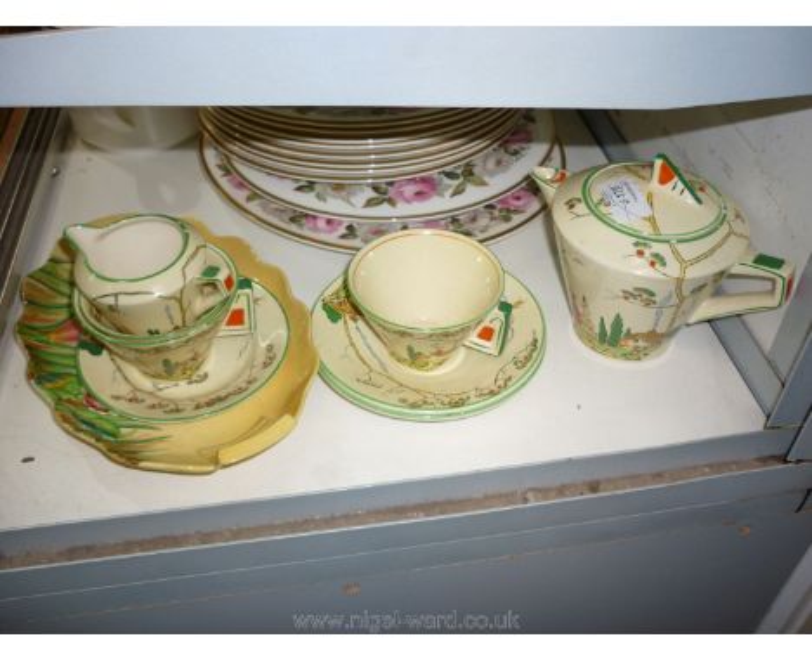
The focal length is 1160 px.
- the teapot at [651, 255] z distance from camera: 736 millimeters.
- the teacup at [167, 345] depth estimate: 755 millimeters.
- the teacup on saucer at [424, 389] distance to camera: 799 millimeters.
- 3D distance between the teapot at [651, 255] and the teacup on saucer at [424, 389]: 179 millimeters.
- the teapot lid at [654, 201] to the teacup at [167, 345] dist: 330 millimeters.
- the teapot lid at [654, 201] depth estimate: 756 millimeters.
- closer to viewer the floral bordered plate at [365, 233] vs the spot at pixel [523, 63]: The spot at pixel [523, 63].
